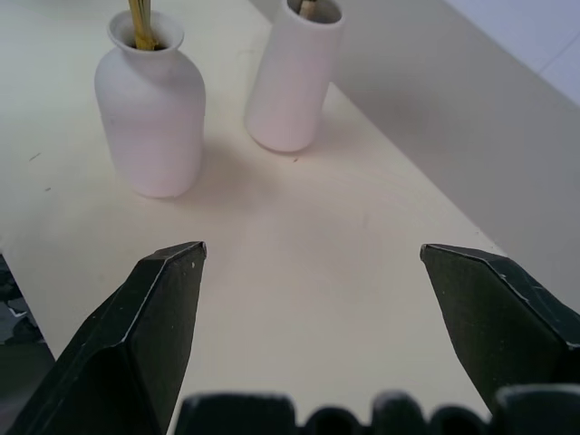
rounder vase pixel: x=152, y=108
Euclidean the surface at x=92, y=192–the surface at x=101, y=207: 1.8 cm.
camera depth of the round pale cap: Round pale cap not visible.
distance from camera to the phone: Not visible.
